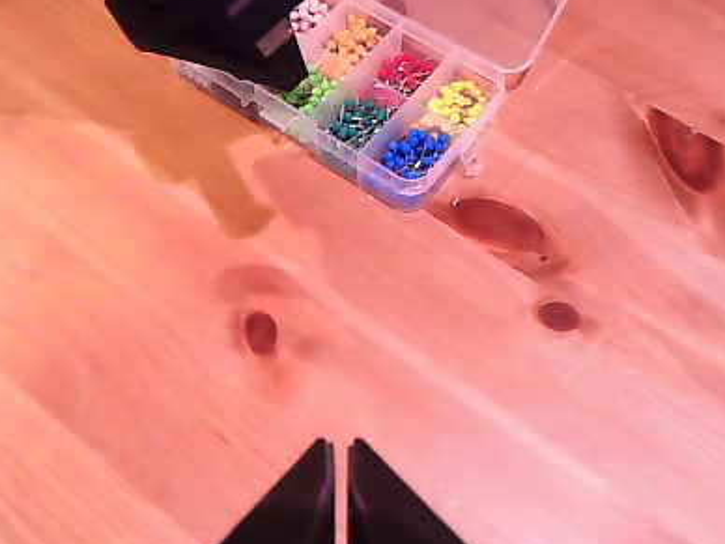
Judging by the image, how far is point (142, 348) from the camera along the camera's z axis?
0.283 meters

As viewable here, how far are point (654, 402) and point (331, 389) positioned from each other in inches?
4.09

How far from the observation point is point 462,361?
11.11 inches

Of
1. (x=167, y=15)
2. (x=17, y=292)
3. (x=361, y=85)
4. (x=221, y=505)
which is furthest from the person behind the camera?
(x=361, y=85)

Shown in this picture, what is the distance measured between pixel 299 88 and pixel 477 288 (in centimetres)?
10.4

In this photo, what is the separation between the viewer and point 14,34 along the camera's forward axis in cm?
35.2

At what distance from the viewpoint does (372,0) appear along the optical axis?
1.121 feet

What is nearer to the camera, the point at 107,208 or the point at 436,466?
the point at 436,466

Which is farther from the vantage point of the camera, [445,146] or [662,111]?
[662,111]

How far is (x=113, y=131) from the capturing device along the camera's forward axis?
328mm

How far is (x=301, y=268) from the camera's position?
299 mm

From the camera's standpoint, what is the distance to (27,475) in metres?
0.261

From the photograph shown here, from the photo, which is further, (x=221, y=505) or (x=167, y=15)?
(x=221, y=505)

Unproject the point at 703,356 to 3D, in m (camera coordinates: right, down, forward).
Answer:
(0.112, 0.028, 0.284)

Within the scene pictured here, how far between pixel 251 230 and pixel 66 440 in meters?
0.096

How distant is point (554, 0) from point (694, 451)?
19.5 centimetres

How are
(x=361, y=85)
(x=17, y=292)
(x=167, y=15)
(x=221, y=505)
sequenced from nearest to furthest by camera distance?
1. (x=167, y=15)
2. (x=221, y=505)
3. (x=17, y=292)
4. (x=361, y=85)

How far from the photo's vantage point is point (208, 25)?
0.790 feet

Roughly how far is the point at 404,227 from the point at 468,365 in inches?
2.27

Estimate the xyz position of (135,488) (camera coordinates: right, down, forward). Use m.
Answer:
(-0.071, 0.068, 0.260)

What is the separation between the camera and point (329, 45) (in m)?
0.336

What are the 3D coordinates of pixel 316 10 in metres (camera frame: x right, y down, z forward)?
(-0.019, -0.106, 0.345)
